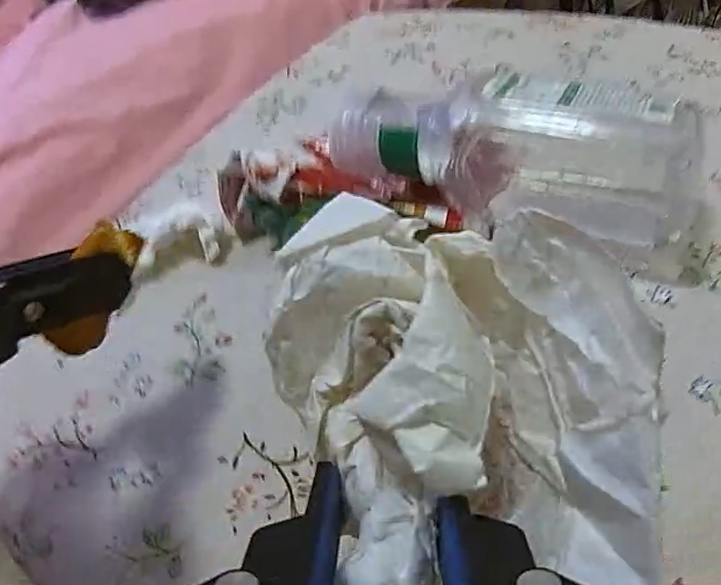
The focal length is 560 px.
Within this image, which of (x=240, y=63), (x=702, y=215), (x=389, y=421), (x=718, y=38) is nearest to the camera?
(x=389, y=421)

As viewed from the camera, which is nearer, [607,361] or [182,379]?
[607,361]

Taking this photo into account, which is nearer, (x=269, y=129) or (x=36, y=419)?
(x=36, y=419)

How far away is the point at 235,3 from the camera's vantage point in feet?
1.59

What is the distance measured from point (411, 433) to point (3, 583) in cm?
29.4

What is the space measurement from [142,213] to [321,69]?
183mm

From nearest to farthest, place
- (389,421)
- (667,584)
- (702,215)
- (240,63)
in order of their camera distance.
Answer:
(389,421), (667,584), (702,215), (240,63)

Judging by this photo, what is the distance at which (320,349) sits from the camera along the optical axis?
11.9 cm

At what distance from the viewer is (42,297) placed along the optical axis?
135 mm

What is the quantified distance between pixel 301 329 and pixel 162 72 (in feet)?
1.23

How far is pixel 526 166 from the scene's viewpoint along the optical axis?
0.21 metres

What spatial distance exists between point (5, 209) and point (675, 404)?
376 mm

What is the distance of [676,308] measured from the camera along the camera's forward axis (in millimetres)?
183

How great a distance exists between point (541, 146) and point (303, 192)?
0.320 feet

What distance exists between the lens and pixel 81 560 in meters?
0.17

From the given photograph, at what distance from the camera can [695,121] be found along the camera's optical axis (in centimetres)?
17.2

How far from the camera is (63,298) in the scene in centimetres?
14.3

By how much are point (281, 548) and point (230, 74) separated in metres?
0.42

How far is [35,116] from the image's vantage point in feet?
1.19

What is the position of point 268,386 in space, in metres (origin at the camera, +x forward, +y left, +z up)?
(0.207, 0.035, -0.035)

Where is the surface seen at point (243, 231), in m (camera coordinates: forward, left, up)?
(0.283, 0.060, 0.032)

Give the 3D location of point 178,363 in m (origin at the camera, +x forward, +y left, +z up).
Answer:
(0.228, 0.077, -0.029)
